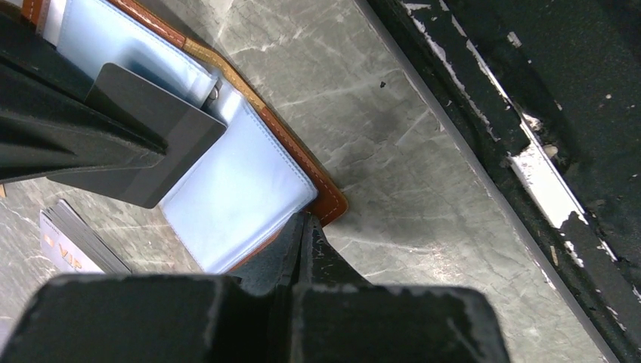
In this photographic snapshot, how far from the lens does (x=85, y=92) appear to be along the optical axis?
0.136 meters

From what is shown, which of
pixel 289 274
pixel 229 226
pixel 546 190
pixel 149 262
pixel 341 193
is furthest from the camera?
pixel 149 262

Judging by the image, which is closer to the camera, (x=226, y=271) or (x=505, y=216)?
(x=505, y=216)

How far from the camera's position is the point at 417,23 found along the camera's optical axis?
0.106 meters

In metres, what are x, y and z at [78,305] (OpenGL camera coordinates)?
(-0.024, -0.012, -0.032)

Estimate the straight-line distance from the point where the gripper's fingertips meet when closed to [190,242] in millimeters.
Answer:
79

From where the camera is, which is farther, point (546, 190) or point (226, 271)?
point (226, 271)

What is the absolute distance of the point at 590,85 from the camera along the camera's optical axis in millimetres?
92

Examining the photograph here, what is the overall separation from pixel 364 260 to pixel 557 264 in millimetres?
74

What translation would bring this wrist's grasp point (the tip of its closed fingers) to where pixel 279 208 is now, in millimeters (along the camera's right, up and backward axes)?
(-13, 6, -3)

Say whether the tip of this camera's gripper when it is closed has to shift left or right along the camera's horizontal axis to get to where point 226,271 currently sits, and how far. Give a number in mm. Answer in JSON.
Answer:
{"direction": "left", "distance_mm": 45}

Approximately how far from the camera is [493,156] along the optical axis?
11.2 centimetres

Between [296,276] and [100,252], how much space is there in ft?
0.786

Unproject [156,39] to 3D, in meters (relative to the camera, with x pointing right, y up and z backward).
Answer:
(-0.066, 0.058, -0.131)

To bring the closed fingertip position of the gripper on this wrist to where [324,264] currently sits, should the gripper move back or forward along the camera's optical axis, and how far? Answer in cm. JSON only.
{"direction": "back", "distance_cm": 6.1}

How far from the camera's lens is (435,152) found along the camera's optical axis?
0.120 m

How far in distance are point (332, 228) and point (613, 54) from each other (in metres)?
0.113

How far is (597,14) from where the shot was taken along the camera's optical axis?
0.086m

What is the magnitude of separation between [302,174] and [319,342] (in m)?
0.114

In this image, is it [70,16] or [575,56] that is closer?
[575,56]

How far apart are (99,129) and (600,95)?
17.7 cm

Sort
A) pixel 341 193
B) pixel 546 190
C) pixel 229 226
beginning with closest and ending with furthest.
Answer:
pixel 546 190 < pixel 341 193 < pixel 229 226

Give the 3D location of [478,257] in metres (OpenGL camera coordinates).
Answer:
(0.062, -0.029, -0.128)

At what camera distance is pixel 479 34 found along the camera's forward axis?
10.0cm

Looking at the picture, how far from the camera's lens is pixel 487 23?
9.8cm

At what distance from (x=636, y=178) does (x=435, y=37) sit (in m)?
0.073

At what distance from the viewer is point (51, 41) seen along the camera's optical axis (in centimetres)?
13.2
